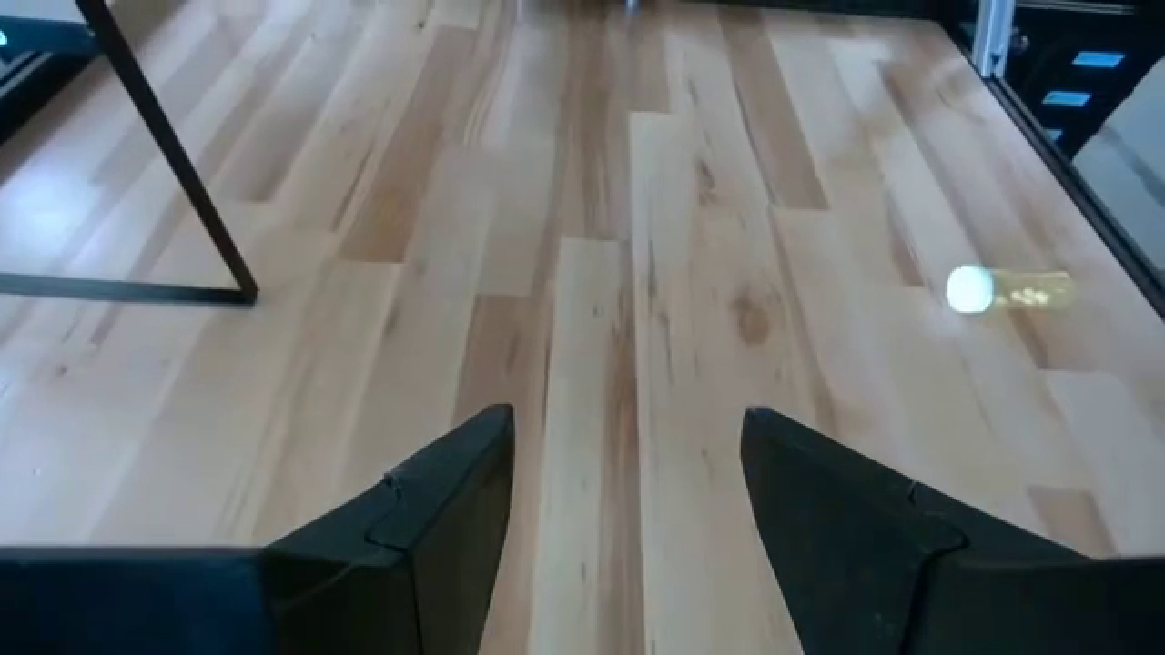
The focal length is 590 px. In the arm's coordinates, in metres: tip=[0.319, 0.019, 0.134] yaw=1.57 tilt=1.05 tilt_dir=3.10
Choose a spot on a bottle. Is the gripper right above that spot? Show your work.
Bottle: pixel (1007, 290)
Spot straight below the gripper: (593, 630)
Offset right in the picture ≈ 0.249 m
Offset up in the picture ≈ 0.186 m
Picture right, in the arm's axes = (cos(yaw), sin(yaw)) = (cos(1.57), sin(1.57)) = (0.001, 1.000)
Picture up, in the arm's axes = (-sin(yaw), cos(yaw)) = (-1.000, 0.001)
Move = offset right × picture right + offset up × picture up = 0.249 × (0.001, 1.000) + 0.186 × (-1.000, 0.001) = (-0.186, 0.249) m
Target = tip + move = (0.319, 0.019) + (-0.186, 0.249) = (0.133, 0.268) m
Length of the move = √((-0.186)² + 0.249²) = 0.311 m
Lined up (within 0.02 m)? 0.311 ≥ 0.02, so no
